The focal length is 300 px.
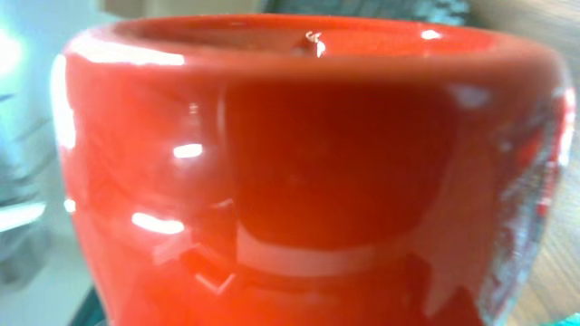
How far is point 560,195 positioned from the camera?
23.1cm

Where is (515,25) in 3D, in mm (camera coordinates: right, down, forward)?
(261, -157, 334)

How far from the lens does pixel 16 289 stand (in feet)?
8.947

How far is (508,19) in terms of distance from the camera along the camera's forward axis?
34.6 cm

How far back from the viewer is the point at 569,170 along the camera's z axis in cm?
23.0

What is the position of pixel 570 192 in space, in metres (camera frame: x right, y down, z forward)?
(0.218, 0.023, 0.225)

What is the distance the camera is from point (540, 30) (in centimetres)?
30.0

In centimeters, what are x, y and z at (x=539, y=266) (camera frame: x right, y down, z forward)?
(19.7, 8.2, 22.7)

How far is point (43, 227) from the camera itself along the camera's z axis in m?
2.911

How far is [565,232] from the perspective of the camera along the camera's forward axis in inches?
8.61

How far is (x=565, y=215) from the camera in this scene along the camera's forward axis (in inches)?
8.78

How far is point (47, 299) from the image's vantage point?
2.751 metres
